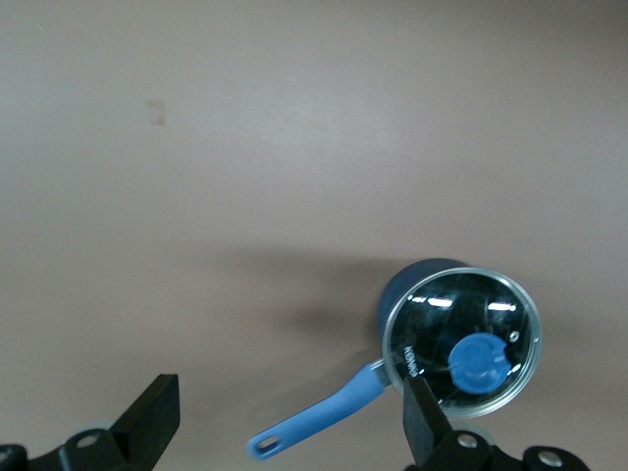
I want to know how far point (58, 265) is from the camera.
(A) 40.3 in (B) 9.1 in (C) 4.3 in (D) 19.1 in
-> (D) 19.1 in
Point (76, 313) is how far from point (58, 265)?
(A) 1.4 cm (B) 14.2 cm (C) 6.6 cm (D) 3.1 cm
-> (C) 6.6 cm
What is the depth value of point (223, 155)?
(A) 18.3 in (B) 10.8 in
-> (A) 18.3 in
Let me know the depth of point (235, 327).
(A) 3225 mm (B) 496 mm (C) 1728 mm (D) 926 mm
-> (B) 496 mm
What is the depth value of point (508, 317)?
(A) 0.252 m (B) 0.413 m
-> (B) 0.413 m
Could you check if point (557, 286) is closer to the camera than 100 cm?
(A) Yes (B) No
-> (A) Yes
